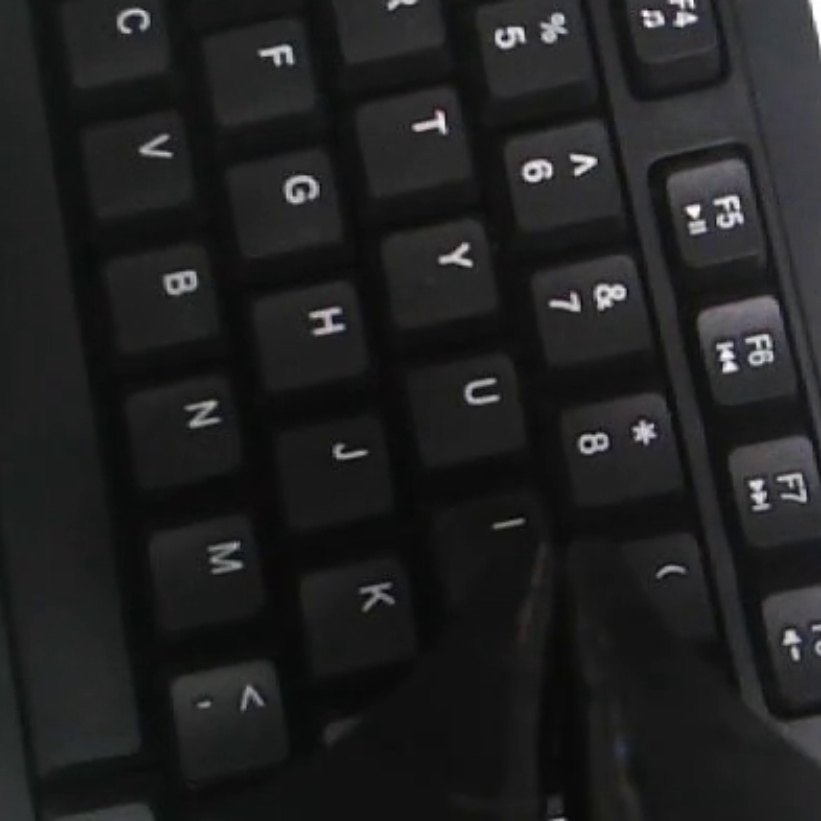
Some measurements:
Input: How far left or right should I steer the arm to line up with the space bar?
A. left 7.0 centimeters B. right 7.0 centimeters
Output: A.
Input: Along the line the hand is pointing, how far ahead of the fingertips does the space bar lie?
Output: 3.0 centimeters
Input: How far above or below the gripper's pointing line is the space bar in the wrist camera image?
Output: Up 1.8 centimeters
